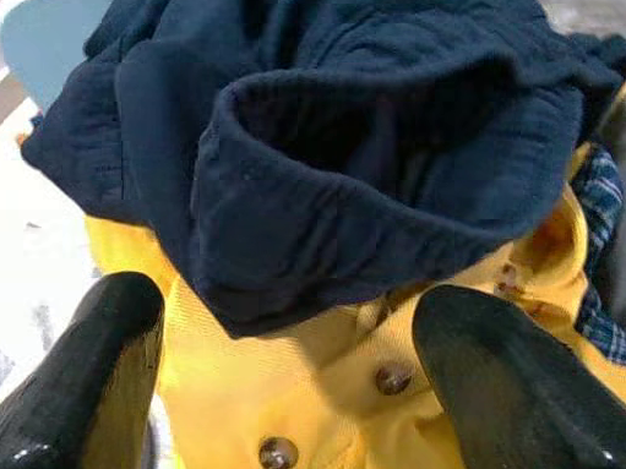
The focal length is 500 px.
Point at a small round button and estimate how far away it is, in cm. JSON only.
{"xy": [278, 454], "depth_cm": 17.7}
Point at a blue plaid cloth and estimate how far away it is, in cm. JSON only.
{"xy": [597, 185], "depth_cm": 29.0}
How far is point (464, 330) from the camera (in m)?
0.08
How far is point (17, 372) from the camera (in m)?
0.89
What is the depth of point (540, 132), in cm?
14.0
